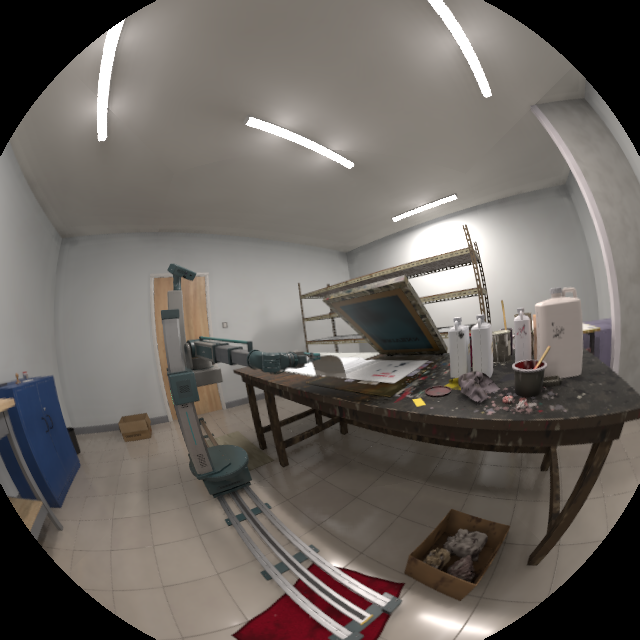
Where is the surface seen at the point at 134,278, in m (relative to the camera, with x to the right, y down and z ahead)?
(-2.514, -0.562, 2.138)

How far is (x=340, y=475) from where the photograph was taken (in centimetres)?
123.8

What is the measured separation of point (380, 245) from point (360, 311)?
3.61 metres

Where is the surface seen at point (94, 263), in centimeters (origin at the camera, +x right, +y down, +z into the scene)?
(-305.0, -76.4, 170.5)

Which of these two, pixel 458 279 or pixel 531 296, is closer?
pixel 531 296

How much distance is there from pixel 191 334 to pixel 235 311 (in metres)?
0.77

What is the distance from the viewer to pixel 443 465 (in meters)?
1.07

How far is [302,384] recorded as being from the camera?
1.06 meters

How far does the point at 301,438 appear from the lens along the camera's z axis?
1.55 metres

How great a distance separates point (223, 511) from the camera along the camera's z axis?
86.1cm

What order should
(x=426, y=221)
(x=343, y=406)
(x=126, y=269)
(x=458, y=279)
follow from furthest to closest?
(x=426, y=221) → (x=458, y=279) → (x=126, y=269) → (x=343, y=406)

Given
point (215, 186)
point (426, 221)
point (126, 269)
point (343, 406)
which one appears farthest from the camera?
point (426, 221)

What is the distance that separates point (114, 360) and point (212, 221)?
233.8cm

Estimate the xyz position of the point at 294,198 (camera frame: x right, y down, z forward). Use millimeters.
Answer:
(-325, -1547, 2448)

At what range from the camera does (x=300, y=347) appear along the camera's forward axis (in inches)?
151.76

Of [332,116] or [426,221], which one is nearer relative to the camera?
[332,116]

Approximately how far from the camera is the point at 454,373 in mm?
739

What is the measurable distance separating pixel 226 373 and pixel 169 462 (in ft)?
5.54

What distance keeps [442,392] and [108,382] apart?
3399 millimetres

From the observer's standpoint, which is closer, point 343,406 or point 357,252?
point 343,406

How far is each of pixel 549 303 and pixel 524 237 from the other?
3.20m

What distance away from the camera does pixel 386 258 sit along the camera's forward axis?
13.656 ft

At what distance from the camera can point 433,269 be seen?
2269 mm
